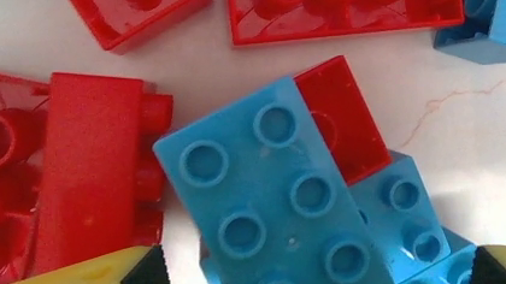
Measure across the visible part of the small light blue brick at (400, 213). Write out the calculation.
Real size ~ 3.0 cm
Edges: (380, 173), (426, 266)
Size in pixels = sqrt((426 - 380)**2 + (266 - 173)**2) = 104 px
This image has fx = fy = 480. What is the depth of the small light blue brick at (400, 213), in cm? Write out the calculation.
Depth = focal length * real size / size in pixels = 480 * 3.0 / 104 = 13.8 cm
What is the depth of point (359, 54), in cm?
14.8
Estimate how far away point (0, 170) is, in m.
0.108
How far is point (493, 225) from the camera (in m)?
0.158
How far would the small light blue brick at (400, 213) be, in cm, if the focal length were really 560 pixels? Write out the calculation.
Depth = focal length * real size / size in pixels = 560 * 3.0 / 104 = 16.2 cm
